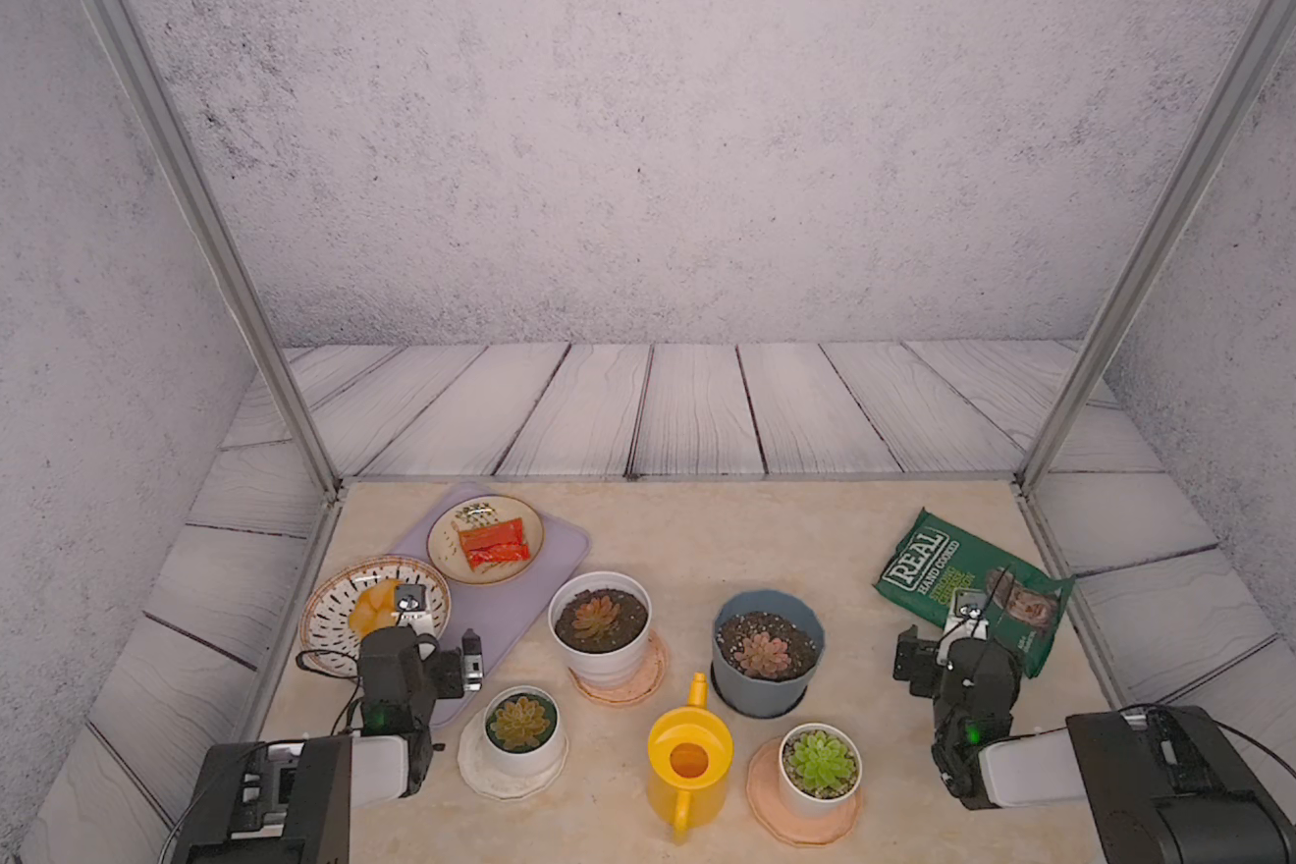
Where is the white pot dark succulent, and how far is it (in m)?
(600, 621), 0.929 m
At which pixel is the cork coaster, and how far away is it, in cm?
(649, 677), 99.0 cm
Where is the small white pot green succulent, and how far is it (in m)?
(820, 765), 0.799 m
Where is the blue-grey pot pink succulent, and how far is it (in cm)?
(769, 643), 90.8 cm
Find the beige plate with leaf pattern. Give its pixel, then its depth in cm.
(485, 539), 112.1 cm
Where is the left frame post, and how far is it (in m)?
(217, 218), 0.919 m
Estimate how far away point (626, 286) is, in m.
1.013
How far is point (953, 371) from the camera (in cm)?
111.2
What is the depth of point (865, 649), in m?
1.025
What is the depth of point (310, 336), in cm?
106.7
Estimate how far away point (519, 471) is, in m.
1.270
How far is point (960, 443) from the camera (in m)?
1.228
